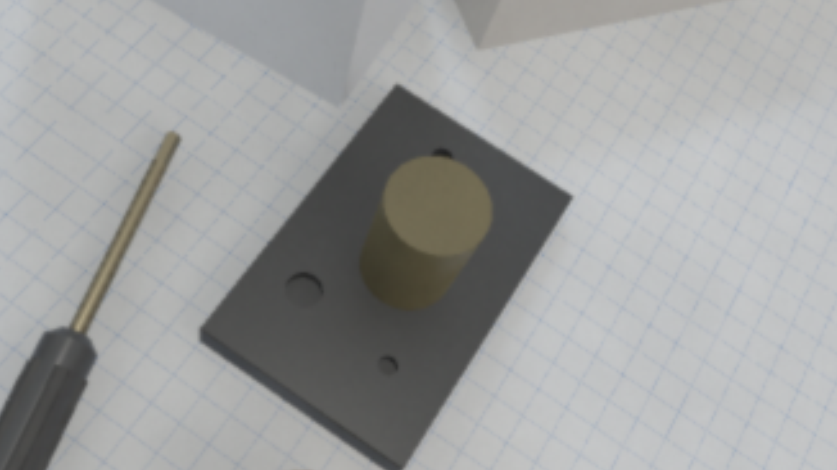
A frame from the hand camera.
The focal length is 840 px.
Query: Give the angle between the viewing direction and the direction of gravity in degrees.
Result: 28°
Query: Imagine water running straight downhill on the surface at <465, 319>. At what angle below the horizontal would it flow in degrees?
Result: 0°
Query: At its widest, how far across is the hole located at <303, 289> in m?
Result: 0.010 m
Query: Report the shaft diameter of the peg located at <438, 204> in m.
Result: 0.025 m
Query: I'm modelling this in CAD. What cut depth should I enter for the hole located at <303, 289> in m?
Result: 0.004 m
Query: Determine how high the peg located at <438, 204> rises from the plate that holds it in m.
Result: 0.036 m
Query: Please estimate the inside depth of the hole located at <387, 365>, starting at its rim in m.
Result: 0.003 m
